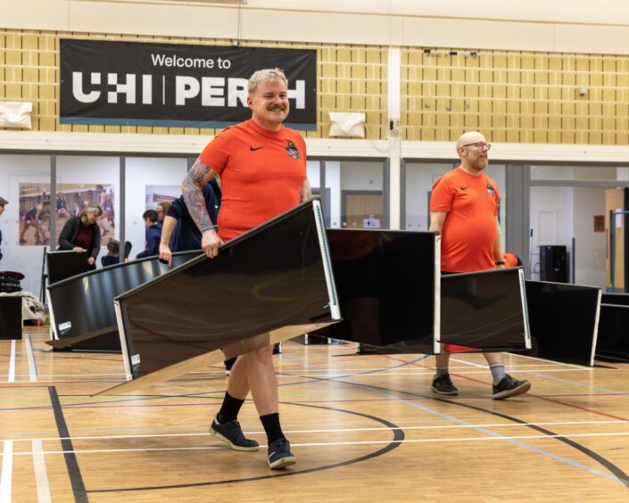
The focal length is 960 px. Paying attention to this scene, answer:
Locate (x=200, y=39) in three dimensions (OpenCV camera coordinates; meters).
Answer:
(-1.75, -3.25, 14.75)

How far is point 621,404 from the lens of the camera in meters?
6.04

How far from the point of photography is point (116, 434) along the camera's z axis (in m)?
4.77

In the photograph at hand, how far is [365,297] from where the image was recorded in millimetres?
4730

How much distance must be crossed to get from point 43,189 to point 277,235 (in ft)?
38.8

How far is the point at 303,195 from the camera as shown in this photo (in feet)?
14.5

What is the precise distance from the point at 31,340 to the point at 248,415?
21.5ft

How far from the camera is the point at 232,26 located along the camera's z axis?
48.4 ft

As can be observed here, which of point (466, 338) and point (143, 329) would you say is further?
point (466, 338)

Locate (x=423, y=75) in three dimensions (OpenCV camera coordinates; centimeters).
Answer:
(173, -280, 1526)

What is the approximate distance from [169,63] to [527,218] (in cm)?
635

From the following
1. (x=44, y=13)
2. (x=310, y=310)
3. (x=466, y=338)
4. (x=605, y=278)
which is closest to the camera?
(x=310, y=310)

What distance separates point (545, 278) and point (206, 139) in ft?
21.1

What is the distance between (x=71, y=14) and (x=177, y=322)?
37.2ft

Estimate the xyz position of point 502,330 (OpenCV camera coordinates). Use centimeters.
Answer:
(119, 50, 608)

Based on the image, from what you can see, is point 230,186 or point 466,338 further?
point 466,338

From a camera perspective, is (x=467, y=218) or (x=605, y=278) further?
(x=605, y=278)

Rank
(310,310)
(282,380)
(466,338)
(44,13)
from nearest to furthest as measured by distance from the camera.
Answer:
1. (310,310)
2. (466,338)
3. (282,380)
4. (44,13)

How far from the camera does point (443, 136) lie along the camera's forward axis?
1534 centimetres

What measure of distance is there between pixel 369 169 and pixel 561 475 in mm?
11930

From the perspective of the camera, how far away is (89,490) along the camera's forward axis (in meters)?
3.51

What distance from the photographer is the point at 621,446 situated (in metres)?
4.47

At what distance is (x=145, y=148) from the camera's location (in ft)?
48.0
